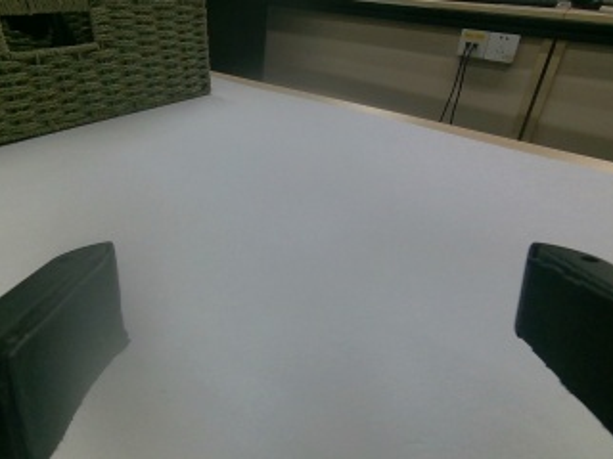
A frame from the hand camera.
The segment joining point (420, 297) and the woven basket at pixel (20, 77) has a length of 37 cm.
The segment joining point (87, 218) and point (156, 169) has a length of 8 cm.
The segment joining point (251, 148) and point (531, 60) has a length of 125 cm.
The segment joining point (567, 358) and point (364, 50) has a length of 164 cm.
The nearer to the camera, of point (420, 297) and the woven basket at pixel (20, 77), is point (420, 297).
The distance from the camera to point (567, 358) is 8 cm.
